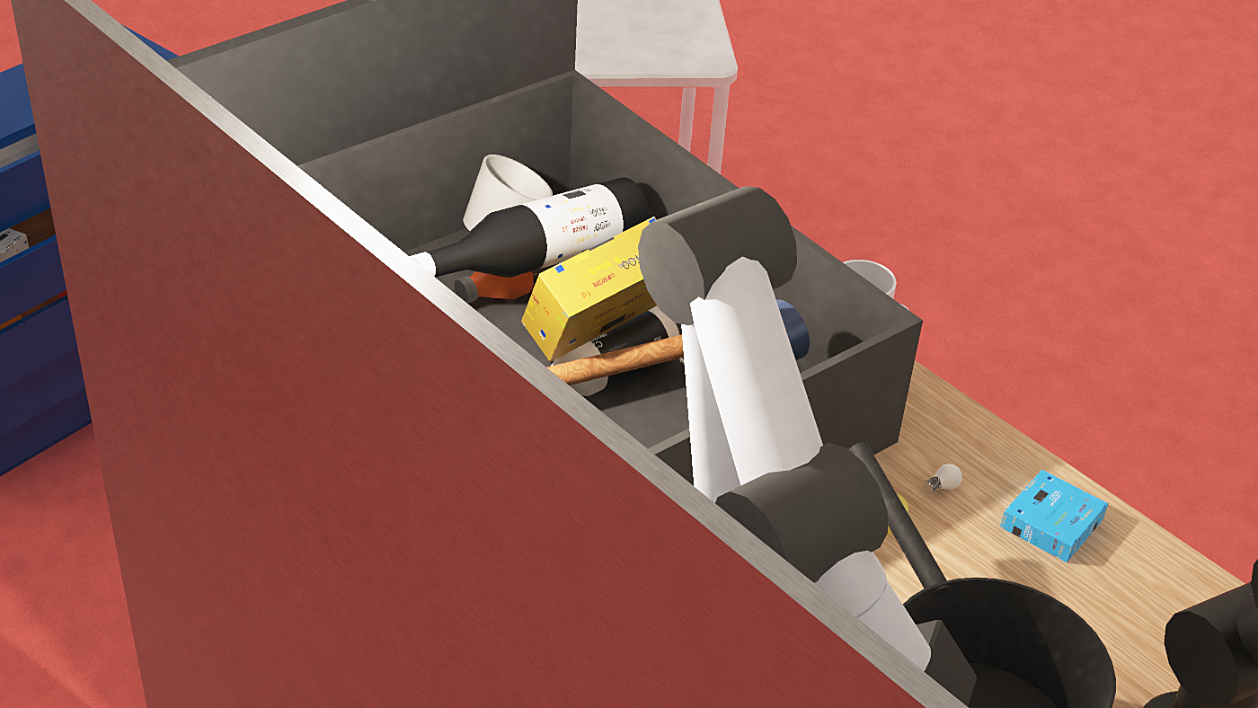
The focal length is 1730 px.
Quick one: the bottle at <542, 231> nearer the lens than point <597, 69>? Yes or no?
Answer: yes
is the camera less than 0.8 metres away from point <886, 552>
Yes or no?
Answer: no
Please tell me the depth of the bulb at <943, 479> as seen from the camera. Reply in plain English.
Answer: The distance between the lens and the bulb at <943, 479> is 1.82 metres.
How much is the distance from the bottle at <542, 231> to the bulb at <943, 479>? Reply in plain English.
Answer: Measured point to point, the bottle at <542, 231> and the bulb at <943, 479> are 0.52 metres apart.
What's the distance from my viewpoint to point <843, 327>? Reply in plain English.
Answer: Point <843, 327> lies at roughly 1.88 metres from the camera.
